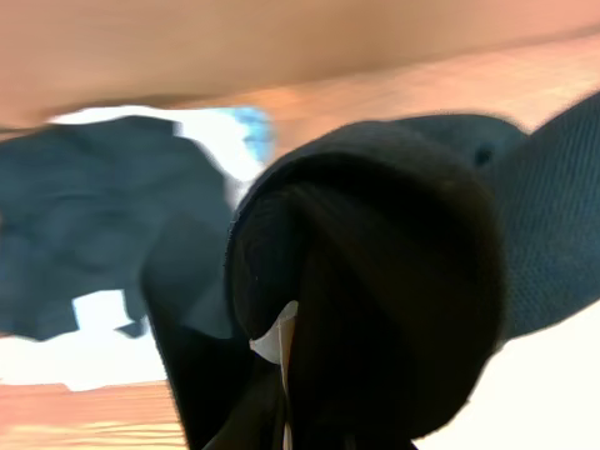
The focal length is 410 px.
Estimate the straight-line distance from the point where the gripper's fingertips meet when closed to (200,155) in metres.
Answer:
0.32

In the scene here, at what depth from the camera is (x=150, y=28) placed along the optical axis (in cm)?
36.0

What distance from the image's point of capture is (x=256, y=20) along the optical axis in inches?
14.26

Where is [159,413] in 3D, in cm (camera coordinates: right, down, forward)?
(-15.3, 20.5, 44.6)

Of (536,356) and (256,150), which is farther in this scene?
(256,150)

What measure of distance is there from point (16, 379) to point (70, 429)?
0.09 metres

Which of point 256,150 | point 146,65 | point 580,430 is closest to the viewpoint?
point 580,430

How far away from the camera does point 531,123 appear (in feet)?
1.36

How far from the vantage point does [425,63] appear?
1.487 feet

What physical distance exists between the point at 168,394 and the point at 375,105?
0.40 meters

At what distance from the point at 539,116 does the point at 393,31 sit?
0.584 feet

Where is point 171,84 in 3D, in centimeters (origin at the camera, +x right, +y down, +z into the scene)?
(-14.5, -15.9, 46.5)

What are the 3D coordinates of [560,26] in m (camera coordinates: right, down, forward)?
(0.275, -0.209, 0.413)

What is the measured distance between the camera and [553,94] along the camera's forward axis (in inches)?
16.37

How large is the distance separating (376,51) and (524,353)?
1.116 feet

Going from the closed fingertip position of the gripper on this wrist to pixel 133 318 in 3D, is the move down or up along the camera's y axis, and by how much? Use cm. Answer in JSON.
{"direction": "down", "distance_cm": 4.8}

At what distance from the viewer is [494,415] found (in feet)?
1.23

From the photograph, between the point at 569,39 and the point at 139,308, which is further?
the point at 569,39

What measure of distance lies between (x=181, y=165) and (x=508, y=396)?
374mm

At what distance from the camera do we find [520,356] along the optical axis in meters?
0.38

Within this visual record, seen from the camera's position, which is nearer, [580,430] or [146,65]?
[580,430]

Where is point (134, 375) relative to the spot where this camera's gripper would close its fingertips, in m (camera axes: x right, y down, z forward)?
(-0.166, 0.115, 0.310)

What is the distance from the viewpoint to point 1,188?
0.39 m

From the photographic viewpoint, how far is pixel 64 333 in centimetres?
38.9

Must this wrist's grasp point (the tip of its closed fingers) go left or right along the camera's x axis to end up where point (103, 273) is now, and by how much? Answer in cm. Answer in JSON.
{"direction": "left", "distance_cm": 17.5}

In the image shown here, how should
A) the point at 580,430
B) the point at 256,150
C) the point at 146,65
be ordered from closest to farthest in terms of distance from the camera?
the point at 580,430, the point at 146,65, the point at 256,150
